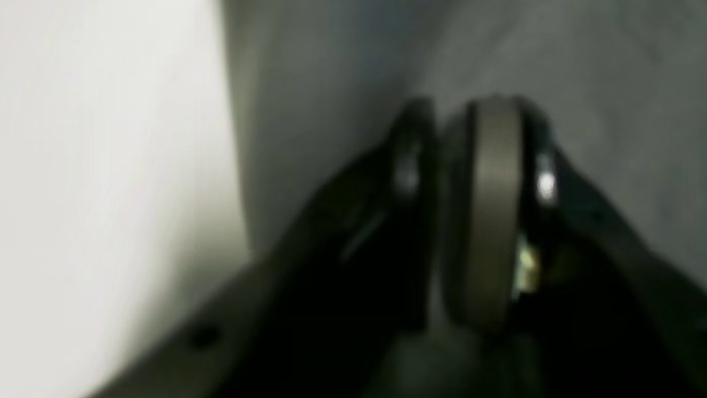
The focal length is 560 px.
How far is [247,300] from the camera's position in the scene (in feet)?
0.246

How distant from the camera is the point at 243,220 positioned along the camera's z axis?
0.136 metres

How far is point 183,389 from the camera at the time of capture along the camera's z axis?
62 mm

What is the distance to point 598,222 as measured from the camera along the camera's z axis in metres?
0.081

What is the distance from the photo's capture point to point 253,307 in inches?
2.89

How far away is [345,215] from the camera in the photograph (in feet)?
0.296
